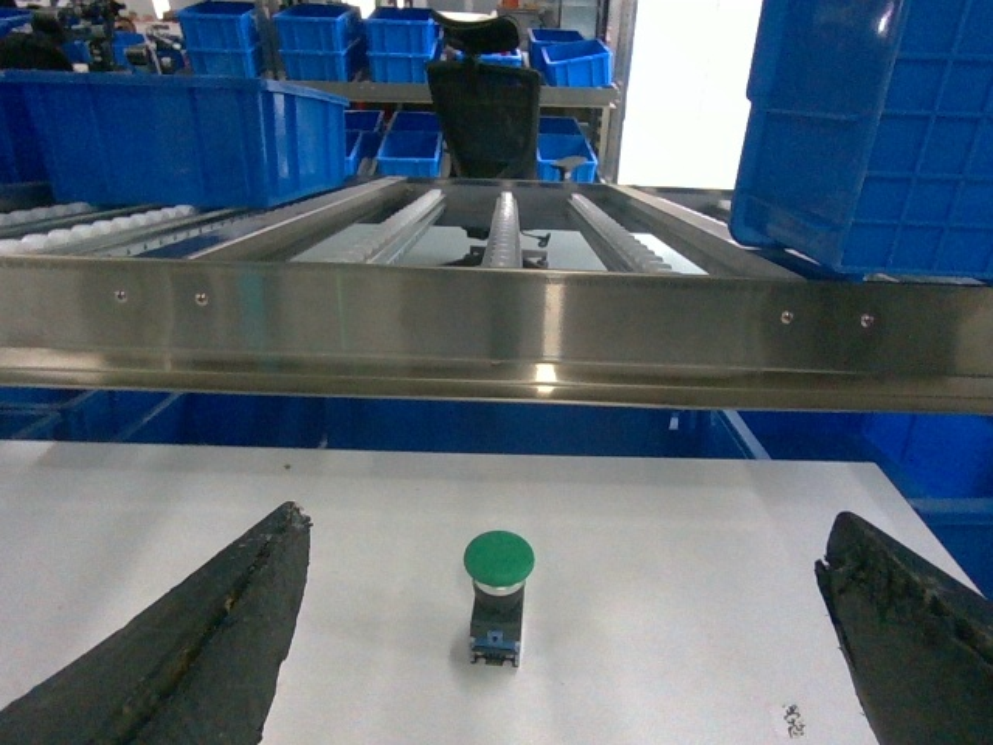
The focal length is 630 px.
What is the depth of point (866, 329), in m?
0.444
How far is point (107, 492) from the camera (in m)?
0.483
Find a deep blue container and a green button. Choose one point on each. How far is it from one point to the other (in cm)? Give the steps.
Deep blue container: at (126, 138), depth ≈ 88.1 cm
Green button: at (498, 557), depth ≈ 34.1 cm
Offset in the image plane ≈ 69.4 cm
Depth offset = 88.1 - 34.1 = 54.0 cm
Straight-line distance = sqrt(offset in the image plane^2 + depth offset^2) = sqrt(69.4^2 + 54.0^2) = 87.9 cm
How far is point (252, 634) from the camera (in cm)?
8.2
